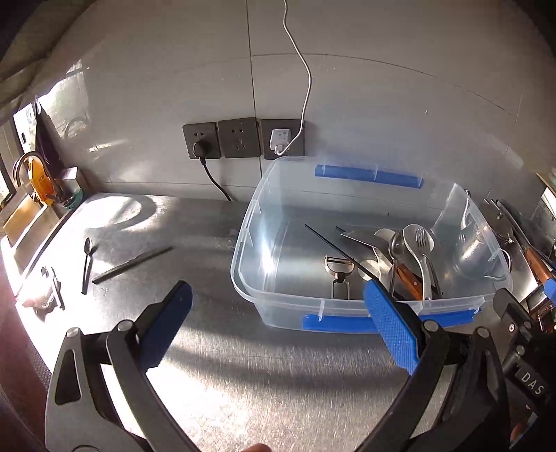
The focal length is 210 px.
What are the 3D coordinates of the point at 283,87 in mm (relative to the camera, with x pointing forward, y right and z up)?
(304, 8, 227)

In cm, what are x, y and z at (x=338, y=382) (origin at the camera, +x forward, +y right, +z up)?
(23.1, 8.4, -22.6)

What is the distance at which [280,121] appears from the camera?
34.5 cm

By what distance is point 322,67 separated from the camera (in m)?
0.27

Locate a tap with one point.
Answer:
(35, 154)

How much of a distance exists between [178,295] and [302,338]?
0.843ft

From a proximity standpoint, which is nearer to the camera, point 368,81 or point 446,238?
point 368,81

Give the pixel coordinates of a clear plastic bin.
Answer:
(249, 222)

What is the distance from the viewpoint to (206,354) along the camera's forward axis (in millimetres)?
269

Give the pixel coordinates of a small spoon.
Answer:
[87,260]

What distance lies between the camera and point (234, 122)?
36.0cm

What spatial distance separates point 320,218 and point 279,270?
0.16 metres

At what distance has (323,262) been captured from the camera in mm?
391

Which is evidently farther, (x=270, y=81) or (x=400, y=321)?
(x=270, y=81)

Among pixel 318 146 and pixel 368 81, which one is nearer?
pixel 368 81

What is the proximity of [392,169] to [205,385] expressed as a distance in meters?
0.49

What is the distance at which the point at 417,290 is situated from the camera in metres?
0.30

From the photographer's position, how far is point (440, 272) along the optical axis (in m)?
0.34

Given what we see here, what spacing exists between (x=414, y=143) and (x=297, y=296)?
0.34 metres

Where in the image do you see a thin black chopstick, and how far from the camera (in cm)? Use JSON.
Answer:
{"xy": [333, 245], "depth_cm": 41.1}

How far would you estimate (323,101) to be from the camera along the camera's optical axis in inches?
12.16
